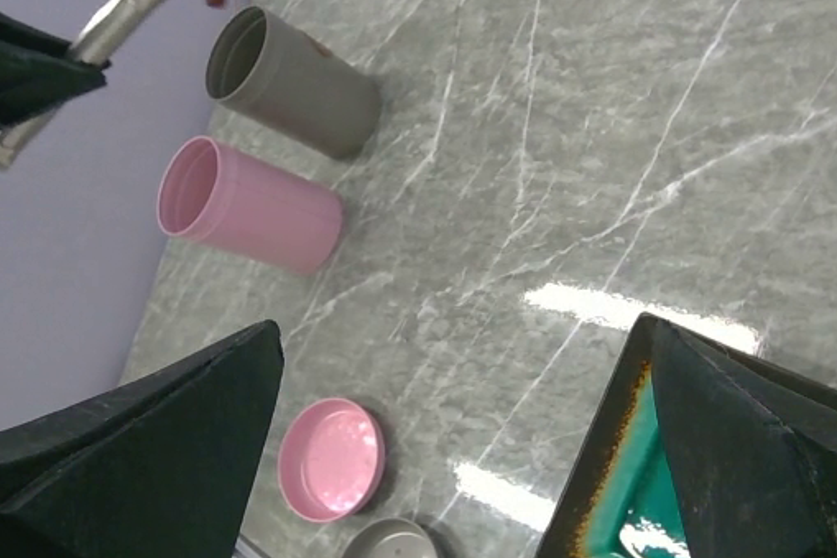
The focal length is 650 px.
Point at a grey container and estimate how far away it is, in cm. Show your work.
Position in the image: (278, 78)
Edges: (215, 43), (375, 123)
Size in pixels = √((375 - 215)² + (123 - 43)²) = 179 px
Real size ≈ 18.6 cm
Distance from the camera = focal length × real size / size in pixels = 650 × 18.6 / 179 = 67.5 cm
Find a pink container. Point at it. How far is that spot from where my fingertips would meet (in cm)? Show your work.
Where the fingertips would meet: pixel (462, 337), depth ≈ 14.9 cm
Pink container: pixel (227, 201), depth ≈ 61.2 cm
Forward = object depth - fingertip depth = 61.2 - 14.9 = 46.3 cm
Right of the fingertips ≈ -24.0 cm
Down from the fingertips ≈ -7.1 cm
Distance = √(forward² + right² + down²) = √(46.3² + (-24.0)² + (-7.1)²) = 52.6 cm
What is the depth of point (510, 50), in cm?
64.3
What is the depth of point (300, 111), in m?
0.672
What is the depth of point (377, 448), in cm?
58.5
